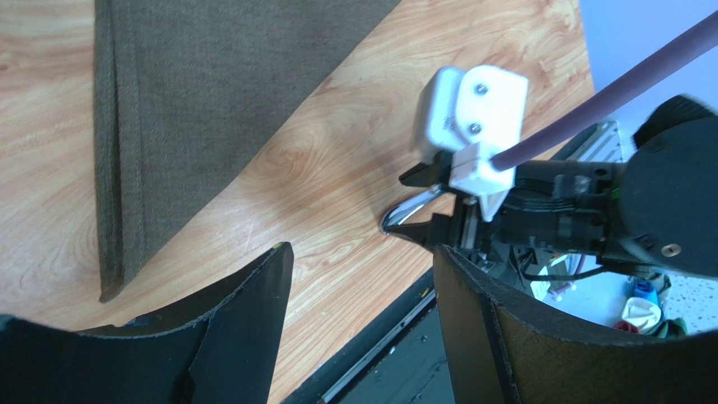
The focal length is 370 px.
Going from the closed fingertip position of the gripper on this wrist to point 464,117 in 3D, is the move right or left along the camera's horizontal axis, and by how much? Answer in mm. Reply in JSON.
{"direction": "right", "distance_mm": 45}

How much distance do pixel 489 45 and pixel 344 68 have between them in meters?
0.219

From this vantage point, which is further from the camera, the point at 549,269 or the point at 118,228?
the point at 549,269

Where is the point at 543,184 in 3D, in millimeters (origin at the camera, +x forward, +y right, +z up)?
(214, 106, 12)

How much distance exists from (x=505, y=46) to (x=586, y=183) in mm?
312

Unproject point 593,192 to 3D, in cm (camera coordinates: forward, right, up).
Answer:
(20.0, 12.7, 0.7)

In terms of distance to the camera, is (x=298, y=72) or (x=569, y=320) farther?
(x=298, y=72)

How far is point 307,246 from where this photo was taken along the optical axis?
0.291 m

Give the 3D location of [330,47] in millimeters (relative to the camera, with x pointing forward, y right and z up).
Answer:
(289, -27, 126)

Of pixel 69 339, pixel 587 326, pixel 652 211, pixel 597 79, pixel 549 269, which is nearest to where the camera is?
pixel 69 339

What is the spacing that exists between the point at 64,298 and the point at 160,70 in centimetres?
14.2

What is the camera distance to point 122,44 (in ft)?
0.682

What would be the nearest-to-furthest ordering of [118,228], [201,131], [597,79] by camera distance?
[118,228], [201,131], [597,79]

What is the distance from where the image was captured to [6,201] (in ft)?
0.606

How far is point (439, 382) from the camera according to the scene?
15.06 inches

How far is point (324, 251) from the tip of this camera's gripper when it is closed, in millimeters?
156

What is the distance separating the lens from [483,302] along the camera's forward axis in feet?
0.285

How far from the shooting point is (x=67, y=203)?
0.199 m

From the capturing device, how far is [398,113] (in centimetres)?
34.5

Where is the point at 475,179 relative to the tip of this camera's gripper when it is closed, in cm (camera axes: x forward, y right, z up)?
(0.2, 4.7, 3.0)

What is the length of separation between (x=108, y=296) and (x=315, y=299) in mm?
142

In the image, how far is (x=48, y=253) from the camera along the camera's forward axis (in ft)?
0.640

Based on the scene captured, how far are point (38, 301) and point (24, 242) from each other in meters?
0.033

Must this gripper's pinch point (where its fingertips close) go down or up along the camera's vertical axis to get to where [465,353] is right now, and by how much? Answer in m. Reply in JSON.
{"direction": "down", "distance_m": 0.022}

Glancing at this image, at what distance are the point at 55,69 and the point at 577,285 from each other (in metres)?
0.668

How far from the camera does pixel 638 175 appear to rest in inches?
5.61
